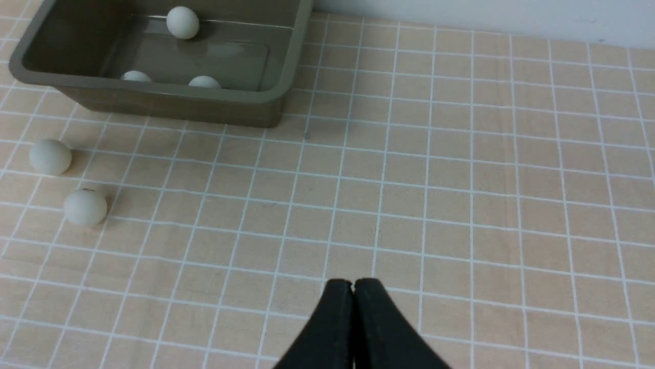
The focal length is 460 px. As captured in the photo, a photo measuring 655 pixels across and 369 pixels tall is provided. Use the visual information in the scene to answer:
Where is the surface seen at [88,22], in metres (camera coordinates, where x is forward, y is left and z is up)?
(0.578, 0.309, 0.211)

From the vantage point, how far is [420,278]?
459mm

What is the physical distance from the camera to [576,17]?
574 millimetres

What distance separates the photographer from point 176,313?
451mm

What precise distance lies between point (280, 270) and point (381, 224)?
0.116 m

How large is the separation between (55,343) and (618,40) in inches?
28.48

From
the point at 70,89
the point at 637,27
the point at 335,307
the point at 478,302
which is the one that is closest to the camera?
the point at 335,307

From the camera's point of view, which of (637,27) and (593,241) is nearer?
(593,241)

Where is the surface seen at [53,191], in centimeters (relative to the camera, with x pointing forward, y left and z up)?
(51.8, 31.6, 0.1)

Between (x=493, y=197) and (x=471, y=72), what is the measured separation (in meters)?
0.176

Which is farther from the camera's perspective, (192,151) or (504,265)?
(192,151)

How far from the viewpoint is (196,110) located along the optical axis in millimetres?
520

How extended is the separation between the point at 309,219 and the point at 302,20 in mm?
216

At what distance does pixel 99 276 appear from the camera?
47.1 cm

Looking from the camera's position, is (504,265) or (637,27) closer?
(504,265)

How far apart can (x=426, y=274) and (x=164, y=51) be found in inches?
17.21

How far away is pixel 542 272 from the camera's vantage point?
0.457 metres

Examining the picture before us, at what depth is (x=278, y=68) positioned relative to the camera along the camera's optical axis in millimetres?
591

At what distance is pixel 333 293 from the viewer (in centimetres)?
10.5

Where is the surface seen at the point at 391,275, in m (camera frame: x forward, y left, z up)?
(0.461, -0.053, -0.083)

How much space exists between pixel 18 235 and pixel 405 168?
42.2 centimetres

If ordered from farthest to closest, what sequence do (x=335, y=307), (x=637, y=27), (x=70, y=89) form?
(x=637, y=27) > (x=70, y=89) > (x=335, y=307)

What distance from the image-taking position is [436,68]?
58.4 cm
